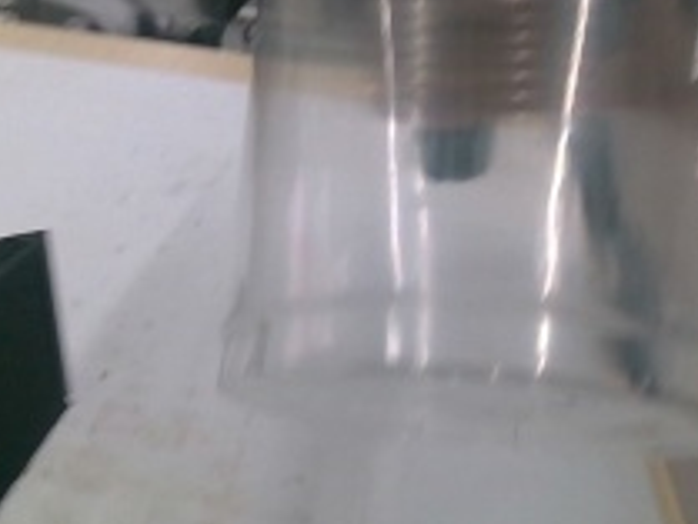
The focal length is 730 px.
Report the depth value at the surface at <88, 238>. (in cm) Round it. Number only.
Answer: 34
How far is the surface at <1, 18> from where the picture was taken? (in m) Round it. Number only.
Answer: 2.23
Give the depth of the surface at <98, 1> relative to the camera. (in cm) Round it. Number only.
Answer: 185
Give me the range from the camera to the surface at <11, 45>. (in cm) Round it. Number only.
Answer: 58
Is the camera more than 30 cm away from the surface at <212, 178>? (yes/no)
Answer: yes
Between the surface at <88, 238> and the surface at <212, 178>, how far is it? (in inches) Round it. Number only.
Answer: 3
